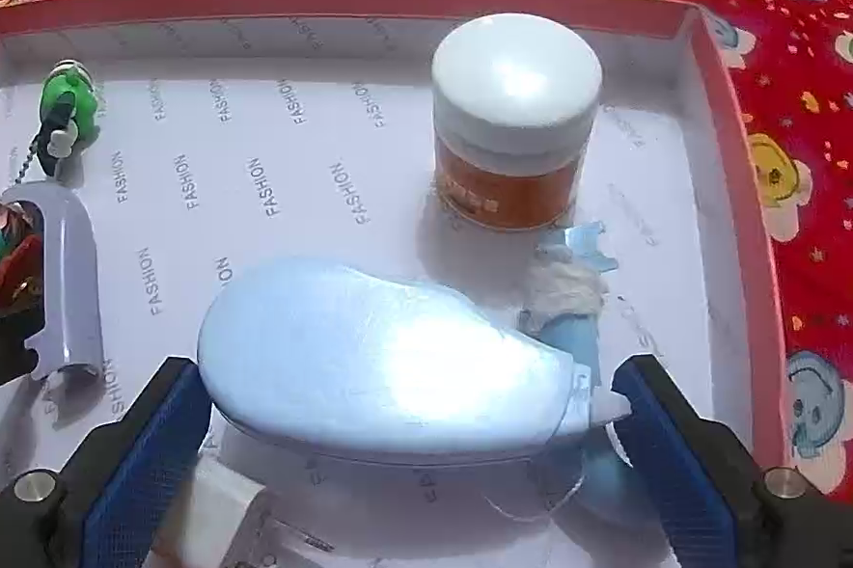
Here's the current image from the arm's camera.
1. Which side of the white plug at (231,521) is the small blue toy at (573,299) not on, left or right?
left
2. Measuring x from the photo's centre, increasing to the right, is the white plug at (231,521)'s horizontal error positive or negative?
negative
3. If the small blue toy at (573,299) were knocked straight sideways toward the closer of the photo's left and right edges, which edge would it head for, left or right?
right
